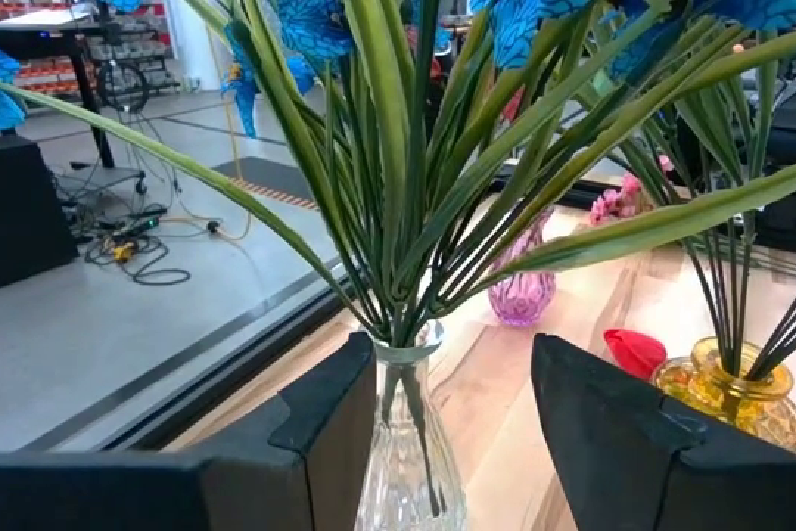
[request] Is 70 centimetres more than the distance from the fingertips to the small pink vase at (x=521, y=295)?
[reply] Yep
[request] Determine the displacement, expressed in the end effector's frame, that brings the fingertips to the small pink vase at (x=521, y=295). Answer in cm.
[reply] 8.4 centimetres right, 10.9 centimetres down, 29.0 centimetres forward
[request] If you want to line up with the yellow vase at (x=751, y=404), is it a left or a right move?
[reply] Right
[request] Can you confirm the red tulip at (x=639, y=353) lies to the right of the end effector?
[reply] Yep
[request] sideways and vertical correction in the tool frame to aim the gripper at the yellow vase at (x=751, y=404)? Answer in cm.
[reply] 15.7 centimetres right, 8.7 centimetres down
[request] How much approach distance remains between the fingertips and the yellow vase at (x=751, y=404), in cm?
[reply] 10.2 centimetres
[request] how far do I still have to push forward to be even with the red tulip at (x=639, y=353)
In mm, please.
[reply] 229 millimetres
